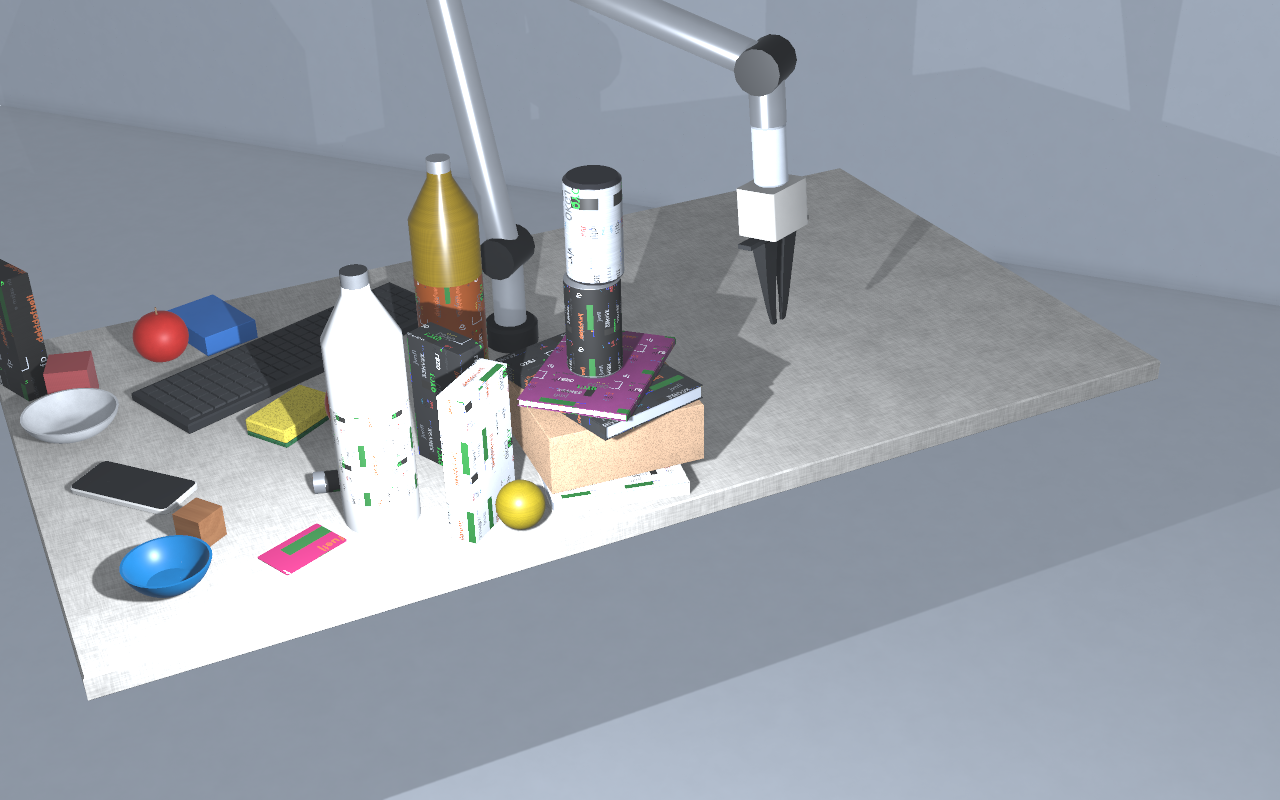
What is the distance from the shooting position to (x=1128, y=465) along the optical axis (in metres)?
3.632

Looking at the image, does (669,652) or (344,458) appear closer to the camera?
(344,458)

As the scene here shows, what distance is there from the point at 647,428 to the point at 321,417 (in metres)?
0.446

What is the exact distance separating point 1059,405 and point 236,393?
1.067 m

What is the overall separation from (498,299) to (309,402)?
0.297 m

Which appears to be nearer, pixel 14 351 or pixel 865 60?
pixel 14 351

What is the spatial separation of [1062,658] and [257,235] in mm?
2862

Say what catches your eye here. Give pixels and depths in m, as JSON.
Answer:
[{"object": "box", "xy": [475, 447], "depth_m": 1.729}, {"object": "bottle", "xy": [447, 255], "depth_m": 1.974}]

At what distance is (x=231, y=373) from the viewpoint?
2099 millimetres

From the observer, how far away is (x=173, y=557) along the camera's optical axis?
174.8 centimetres

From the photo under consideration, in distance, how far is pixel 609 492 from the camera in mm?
1830

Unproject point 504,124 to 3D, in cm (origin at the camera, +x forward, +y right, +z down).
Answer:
(506.3, -43.2, -87.9)

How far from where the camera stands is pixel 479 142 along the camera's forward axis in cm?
204.1

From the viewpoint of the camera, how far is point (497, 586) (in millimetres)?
3281

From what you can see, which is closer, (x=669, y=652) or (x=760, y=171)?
(x=760, y=171)

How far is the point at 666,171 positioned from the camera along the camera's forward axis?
4.899 metres

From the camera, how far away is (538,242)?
2.484 m

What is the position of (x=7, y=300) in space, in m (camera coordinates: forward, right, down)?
(2.007, -0.800, -0.126)
